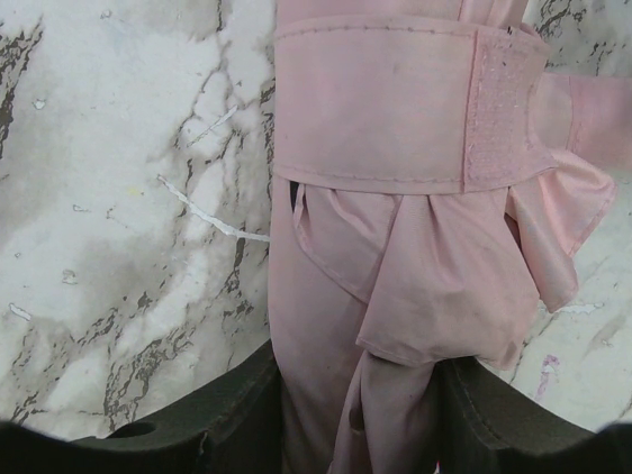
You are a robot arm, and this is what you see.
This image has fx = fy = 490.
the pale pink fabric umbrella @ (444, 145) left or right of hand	right
